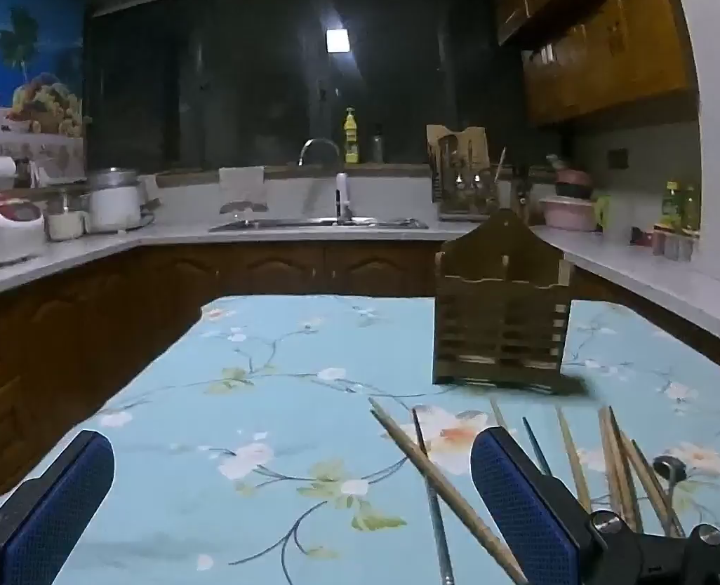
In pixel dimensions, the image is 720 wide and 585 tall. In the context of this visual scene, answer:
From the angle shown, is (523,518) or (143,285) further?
(143,285)

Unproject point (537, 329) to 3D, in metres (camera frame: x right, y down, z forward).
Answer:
(0.184, 0.036, 0.421)

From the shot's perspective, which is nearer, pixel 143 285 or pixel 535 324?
pixel 535 324

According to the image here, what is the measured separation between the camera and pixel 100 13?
6.066 ft

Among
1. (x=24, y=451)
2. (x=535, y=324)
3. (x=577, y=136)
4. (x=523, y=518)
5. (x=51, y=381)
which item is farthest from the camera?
(x=577, y=136)

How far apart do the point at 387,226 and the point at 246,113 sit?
1045mm

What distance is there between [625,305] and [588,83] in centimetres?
96.6

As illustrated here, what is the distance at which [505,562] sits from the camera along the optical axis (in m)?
0.211

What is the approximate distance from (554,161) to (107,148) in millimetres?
2407

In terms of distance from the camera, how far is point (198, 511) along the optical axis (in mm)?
246

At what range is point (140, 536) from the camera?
213 mm

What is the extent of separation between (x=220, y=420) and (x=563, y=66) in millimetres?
1808

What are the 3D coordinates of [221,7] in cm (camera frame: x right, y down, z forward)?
(-69.2, -159.2, 192.9)

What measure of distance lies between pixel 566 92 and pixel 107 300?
1913 millimetres

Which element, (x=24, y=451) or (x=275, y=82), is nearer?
(x=24, y=451)

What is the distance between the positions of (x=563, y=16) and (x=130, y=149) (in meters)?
2.243

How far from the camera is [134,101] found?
6.652 ft

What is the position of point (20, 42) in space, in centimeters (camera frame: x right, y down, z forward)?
(-154.3, -124.6, 132.9)

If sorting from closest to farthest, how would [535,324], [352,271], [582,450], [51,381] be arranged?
[582,450], [535,324], [51,381], [352,271]

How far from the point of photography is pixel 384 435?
0.356 m

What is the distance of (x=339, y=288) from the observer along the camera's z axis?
1.515m

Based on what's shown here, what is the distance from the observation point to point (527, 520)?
0.260ft

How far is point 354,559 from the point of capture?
0.719 ft
